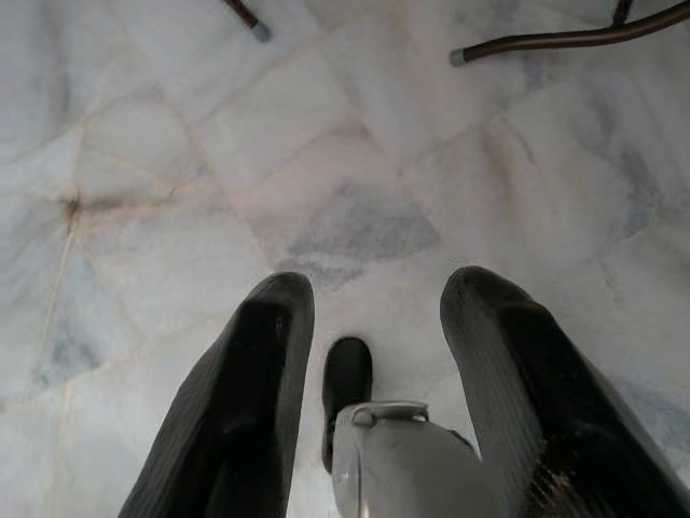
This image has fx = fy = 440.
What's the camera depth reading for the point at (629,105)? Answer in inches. 30.8 inches
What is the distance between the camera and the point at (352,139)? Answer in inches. 28.7 inches
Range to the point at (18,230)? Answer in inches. 27.9 inches
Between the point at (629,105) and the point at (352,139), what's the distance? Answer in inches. 20.0 inches
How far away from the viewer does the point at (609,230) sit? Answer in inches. 27.9 inches
